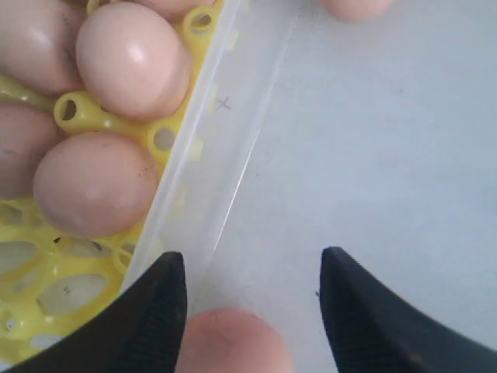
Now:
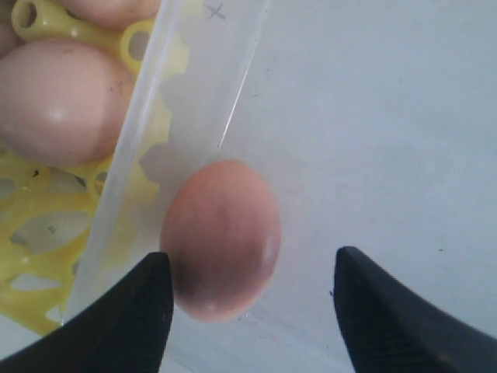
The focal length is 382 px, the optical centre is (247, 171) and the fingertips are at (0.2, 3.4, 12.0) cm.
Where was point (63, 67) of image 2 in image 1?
[101, 158]
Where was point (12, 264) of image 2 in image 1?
[37, 323]
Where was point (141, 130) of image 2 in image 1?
[166, 208]
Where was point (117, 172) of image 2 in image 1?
[146, 242]
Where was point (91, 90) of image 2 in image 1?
[123, 176]
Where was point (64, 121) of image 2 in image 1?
[99, 201]
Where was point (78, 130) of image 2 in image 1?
[111, 207]
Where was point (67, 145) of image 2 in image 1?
[100, 221]
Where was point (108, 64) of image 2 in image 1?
[136, 154]
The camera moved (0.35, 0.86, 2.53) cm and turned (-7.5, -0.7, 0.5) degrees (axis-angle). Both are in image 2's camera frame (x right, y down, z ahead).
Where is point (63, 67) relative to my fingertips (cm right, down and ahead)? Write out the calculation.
In image 1: (101, 158)
Lens distortion: small
Without the rotation = (101, 158) rotated by (7.5, 0.7, -0.5) degrees = (104, 109)
Shift in y = 109 − 67 = 42 px
Pixels from centre = 109 − 171 = -62 px
Depth = (focal length × move down − pixels from centre × move ahead) ÷ shift = (382 × 0.86 − (-62) × 2.53) ÷ 42 = (328.52 − (-156.86)) ÷ 42 = 485.38 ÷ 42 = 11.6 cm
Right of the camera = (x − centre x) × depth ÷ focal length = (63 − 247) × 11.6 ÷ 382 = -5.6 cm
Down from the camera = (y − centre y) × depth ÷ focal length = (67 − 171) × 11.6 ÷ 382 = -3.2 cm
From the fingertips = (right, down, depth) − fingertips = (-5.6, -3.2, 11.6) − (0.2, 3.4, 12.0) = (-5.8, -6.6, -0.4) cm
Would closing now pinch that exact spot? no
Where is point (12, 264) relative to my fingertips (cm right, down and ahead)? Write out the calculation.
In image 1: (37, 323)
Lens distortion: small
Without the rotation = (37, 323) rotated by (7.5, 0.7, -0.5) degrees = (53, 269)
Shift in x = 53 − 12 = 41 px
Pixels from centre = 53 − 247 = -194 px
Depth = (focal length × move right − pixels from centre × move ahead) ÷ shift = (382 × 0.35 − (-194) × 2.53) ÷ 41 = (133.7 − (-490.82)) ÷ 41 = 624.52 ÷ 41 = 15.2 cm
Right of the camera ≈ -9.2 cm
Down from the camera ≈ 3.7 cm
From the fingertips = (right, down, depth) − fingertips = (-9.2, 3.7, 15.2) − (0.2, 3.4, 12.0) = (-9.4, 0.3, 3.2) cm
Would closing now pinch that exact spot? no
